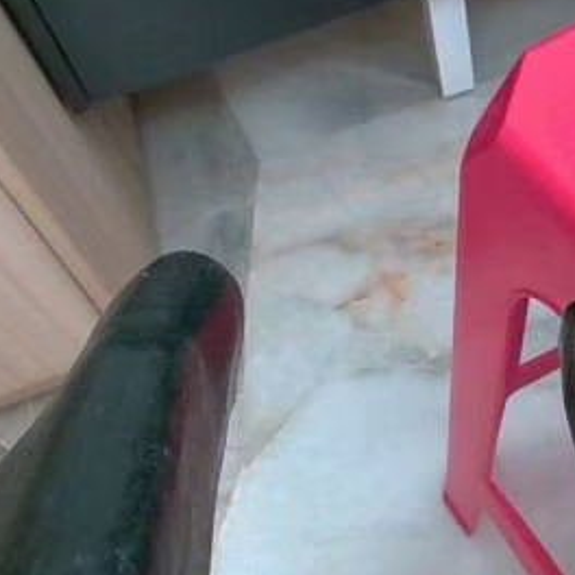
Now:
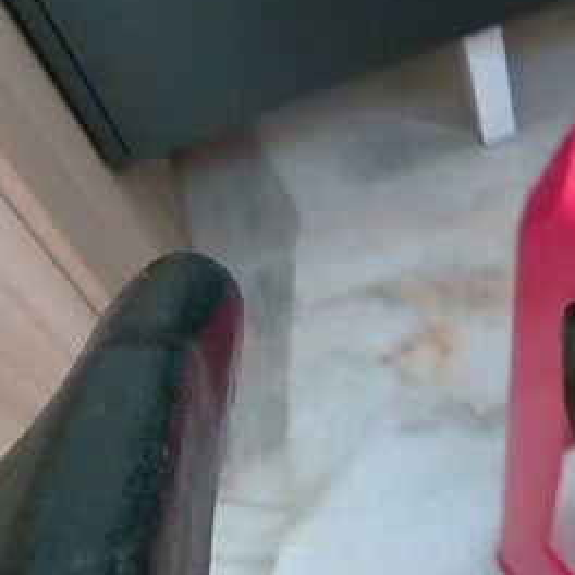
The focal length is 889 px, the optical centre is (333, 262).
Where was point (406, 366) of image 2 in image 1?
[360, 313]
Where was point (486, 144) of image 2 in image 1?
[445, 96]
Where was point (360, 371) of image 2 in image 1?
[316, 316]
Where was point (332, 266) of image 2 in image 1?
[290, 214]
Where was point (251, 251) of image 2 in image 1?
[210, 198]
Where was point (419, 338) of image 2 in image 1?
[374, 286]
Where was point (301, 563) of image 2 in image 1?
[254, 499]
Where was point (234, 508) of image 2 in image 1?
hidden
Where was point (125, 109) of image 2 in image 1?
[83, 50]
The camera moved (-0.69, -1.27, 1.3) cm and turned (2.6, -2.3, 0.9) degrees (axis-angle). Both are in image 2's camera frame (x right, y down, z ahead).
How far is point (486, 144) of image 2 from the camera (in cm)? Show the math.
In image 1: (445, 96)
Lens distortion: small
Corrected for the turn = (445, 96) rotated by (-2.6, 2.3, -0.9) degrees = (478, 135)
Disparity in y = 135 − 144 = -9 px, too small to triangulate
Estimated depth ≈ 99.7 cm
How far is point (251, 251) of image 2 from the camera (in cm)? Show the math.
In image 1: (210, 198)
Lens distortion: small
Corrected for the turn = (210, 198) rotated by (-2.6, 2.3, -0.9) degrees = (246, 240)
Disparity in y = 240 − 251 = -11 px
Pixels from centre = 240 − 262 = -22 px
Depth = (focal length × move down − pixels from centre × move ahead) ÷ disparity = (889 × (-1.27) − (-22) × 1.3) ÷ (-11) = (-1129.03 − (-28.6)) ÷ (-11) = -1100.43 ÷ (-11) = 100.0 cm
